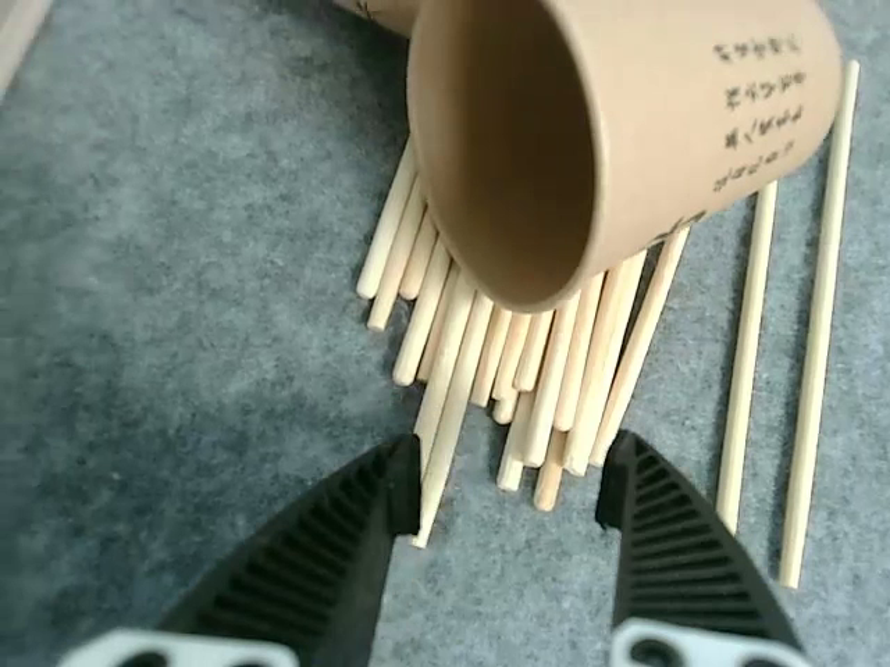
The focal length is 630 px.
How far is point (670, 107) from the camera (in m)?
0.120
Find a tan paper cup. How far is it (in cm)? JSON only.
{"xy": [607, 149], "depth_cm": 11.0}
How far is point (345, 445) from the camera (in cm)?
15.9
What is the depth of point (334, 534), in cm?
10.1
